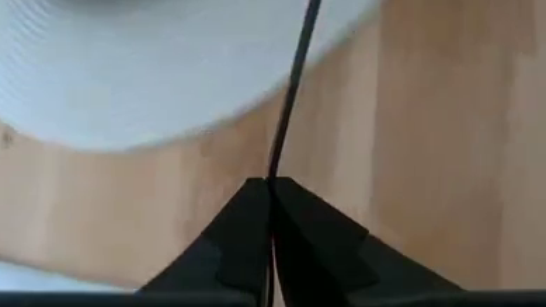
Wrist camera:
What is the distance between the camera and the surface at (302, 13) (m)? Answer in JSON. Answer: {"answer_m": 0.200}
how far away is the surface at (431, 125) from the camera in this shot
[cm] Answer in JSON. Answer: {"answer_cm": 17.7}
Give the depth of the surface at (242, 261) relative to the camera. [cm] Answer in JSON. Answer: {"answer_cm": 6.6}
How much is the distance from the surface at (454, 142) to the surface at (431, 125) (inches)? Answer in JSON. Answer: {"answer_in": 0.4}
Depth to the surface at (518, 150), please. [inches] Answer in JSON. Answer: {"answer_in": 6.5}
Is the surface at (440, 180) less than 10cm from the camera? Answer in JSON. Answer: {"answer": false}
